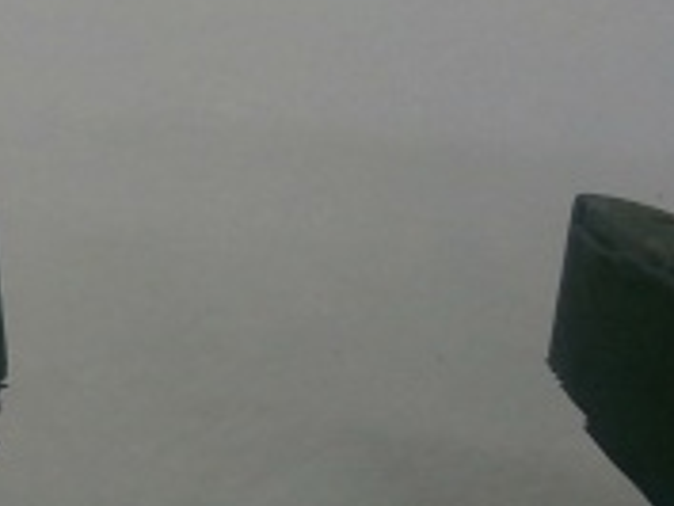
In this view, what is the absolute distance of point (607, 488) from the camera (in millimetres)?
132

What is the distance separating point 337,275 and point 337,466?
1.39 inches

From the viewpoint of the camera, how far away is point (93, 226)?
156 millimetres

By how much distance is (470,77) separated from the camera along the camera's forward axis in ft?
0.590

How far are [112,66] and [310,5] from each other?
0.048 m

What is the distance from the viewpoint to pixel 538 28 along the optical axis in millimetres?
188

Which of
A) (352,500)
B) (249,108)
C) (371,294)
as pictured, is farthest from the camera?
(249,108)

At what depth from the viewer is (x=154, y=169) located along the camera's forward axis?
164mm

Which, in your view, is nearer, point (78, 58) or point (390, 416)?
point (390, 416)

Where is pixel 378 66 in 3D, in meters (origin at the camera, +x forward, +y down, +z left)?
(0.181, -0.040, -0.008)

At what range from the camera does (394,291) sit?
150 millimetres

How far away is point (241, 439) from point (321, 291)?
0.031 meters

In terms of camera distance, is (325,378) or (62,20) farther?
(62,20)

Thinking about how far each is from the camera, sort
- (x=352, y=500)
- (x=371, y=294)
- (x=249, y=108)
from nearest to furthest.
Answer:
(x=352, y=500)
(x=371, y=294)
(x=249, y=108)

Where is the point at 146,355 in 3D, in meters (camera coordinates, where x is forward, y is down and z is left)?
(0.141, 0.018, 0.033)

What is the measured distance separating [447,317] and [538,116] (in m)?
0.052

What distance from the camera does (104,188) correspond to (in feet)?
0.528

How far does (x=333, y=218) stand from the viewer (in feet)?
0.519

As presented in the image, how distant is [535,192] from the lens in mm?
163

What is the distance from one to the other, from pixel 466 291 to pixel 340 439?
0.118 ft

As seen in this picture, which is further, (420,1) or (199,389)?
(420,1)

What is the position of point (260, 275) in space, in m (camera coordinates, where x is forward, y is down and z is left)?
(0.151, 0.004, 0.014)
